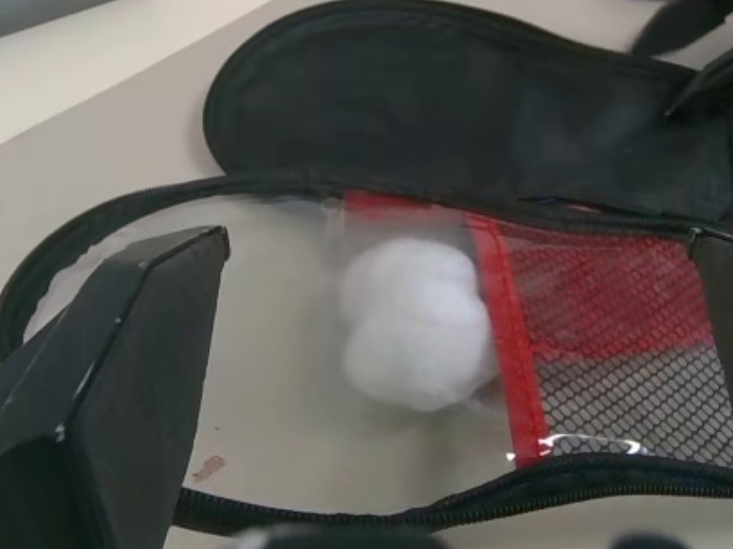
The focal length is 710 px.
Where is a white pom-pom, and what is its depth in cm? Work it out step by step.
Position in the image: (416, 352)
Edge pixels: (415, 238), (420, 409)
Span in pixels = sqrt((420 - 415)^2 + (409 - 238)^2) = 171 px
Real span: about 5.9 cm
Distance = focal length * real span / span in pixels = 710 * 5.9 / 171 = 24.5 cm
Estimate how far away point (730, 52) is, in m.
0.33
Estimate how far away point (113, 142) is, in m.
0.37
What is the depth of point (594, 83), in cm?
36.6
